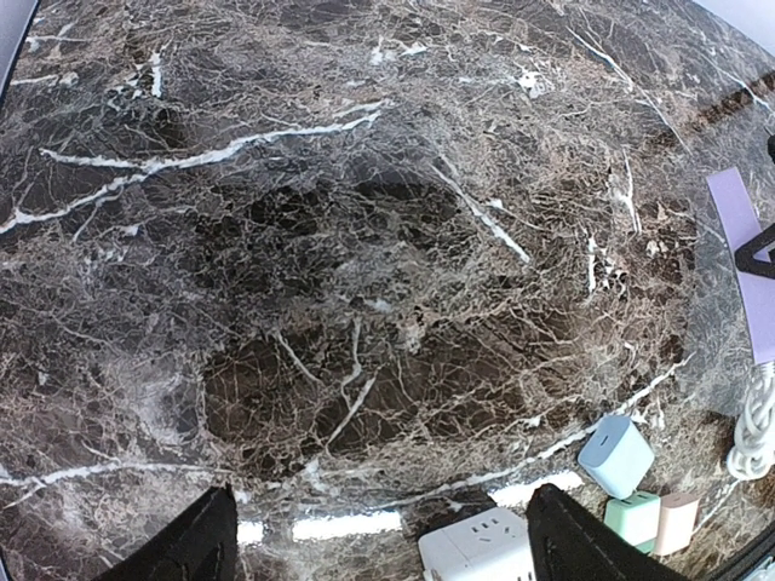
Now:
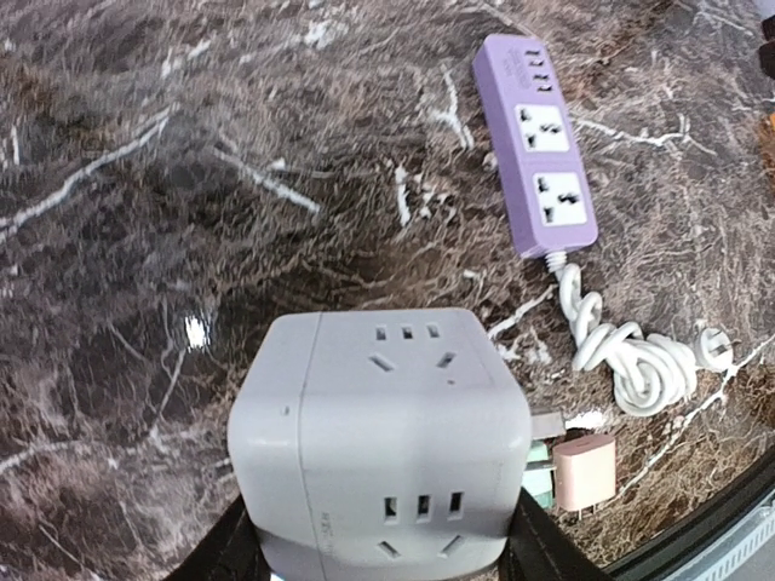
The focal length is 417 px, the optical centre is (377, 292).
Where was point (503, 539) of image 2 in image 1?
out of view
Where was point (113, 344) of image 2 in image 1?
[277, 357]
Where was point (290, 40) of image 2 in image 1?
[506, 78]
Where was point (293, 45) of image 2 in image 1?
[509, 85]
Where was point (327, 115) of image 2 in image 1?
[539, 168]
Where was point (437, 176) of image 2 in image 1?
[616, 253]
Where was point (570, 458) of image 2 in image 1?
[669, 510]
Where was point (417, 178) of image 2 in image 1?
[603, 251]
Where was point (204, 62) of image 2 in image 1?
[420, 67]
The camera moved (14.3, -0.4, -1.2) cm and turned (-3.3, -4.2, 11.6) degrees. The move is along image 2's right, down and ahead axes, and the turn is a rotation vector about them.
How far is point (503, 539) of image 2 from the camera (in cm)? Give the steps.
Match in image 1: out of view, so can't triangulate
Depth ≈ 7.6 cm
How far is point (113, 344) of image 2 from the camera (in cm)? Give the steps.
Match in image 1: (277, 357)
Lens distortion: too large to triangulate
Depth ≈ 23.4 cm
